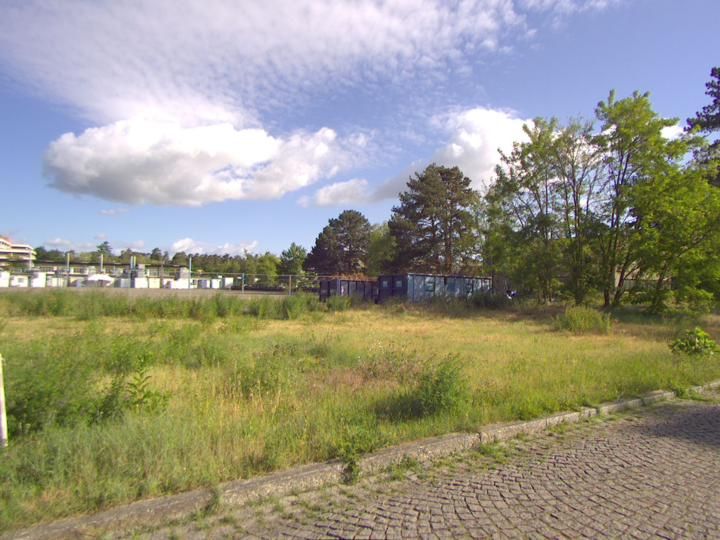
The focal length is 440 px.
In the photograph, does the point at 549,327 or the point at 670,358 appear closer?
the point at 670,358

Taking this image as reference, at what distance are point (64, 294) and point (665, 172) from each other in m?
23.9

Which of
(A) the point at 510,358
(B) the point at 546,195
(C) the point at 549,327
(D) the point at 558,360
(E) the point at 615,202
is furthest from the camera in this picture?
(B) the point at 546,195

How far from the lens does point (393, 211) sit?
60527 mm

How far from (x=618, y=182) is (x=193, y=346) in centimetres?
2082

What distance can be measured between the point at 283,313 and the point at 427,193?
161ft

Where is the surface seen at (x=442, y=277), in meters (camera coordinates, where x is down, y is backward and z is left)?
(0.41, -24.16, -4.49)

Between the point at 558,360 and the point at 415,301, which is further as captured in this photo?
the point at 415,301

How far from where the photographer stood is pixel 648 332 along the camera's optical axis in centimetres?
1342

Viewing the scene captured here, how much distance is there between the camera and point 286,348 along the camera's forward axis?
940cm

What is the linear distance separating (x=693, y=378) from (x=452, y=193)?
5930cm

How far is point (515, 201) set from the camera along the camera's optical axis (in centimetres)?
2279

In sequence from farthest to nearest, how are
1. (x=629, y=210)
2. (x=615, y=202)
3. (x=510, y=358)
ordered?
(x=629, y=210) → (x=615, y=202) → (x=510, y=358)

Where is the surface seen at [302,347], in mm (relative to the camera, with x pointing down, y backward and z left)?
(1609, -9542, 1237)

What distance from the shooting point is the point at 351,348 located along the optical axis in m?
8.76

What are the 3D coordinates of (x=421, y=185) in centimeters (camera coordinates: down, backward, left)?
(-1177, -6410, -895)

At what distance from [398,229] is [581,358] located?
179 ft

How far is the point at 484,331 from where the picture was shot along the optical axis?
12.9 metres

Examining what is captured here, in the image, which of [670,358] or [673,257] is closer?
[670,358]

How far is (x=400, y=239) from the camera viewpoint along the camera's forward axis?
204 feet

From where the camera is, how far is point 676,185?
21.8 m

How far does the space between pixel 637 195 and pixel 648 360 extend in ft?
44.7

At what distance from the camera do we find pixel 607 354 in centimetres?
824
